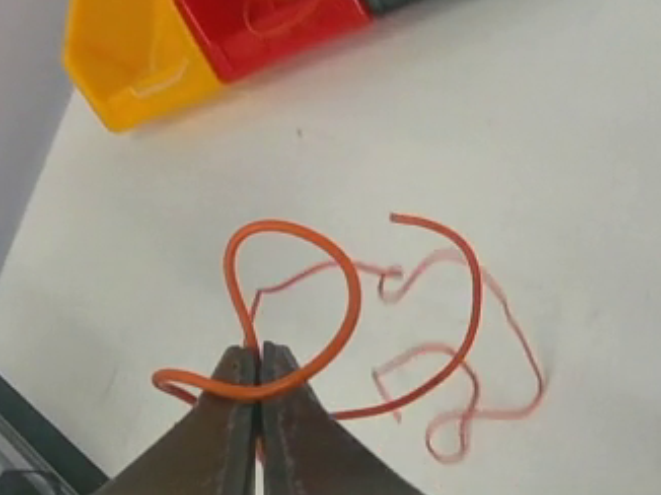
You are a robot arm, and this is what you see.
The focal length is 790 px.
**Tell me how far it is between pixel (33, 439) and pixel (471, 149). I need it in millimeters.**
408mm.

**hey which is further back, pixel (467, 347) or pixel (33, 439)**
Pixel (33, 439).

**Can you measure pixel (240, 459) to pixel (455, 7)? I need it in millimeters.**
422mm.

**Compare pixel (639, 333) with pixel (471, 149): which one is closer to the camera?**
Pixel (639, 333).

